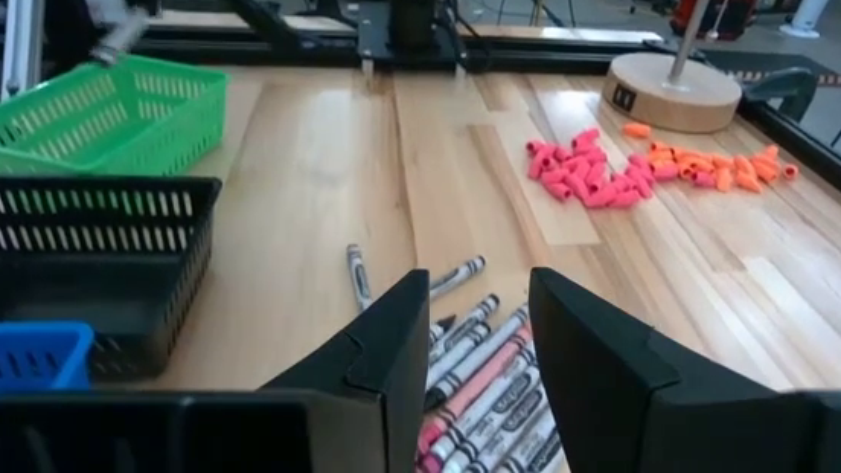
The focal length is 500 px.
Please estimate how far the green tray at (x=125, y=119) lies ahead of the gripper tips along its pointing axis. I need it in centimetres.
About 31.4 cm
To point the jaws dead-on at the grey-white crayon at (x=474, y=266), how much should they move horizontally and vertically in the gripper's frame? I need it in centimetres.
Right: 1.2 cm and down: 9.5 cm
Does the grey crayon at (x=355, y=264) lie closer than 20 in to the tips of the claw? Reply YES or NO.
YES
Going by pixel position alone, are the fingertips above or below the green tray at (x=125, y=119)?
Below
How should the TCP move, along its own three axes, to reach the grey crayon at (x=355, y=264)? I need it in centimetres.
Left: 6.3 cm, down: 9.2 cm and forward: 18.3 cm
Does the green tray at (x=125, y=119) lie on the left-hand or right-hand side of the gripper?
Left
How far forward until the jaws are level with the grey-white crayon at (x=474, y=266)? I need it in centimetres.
About 18.7 cm
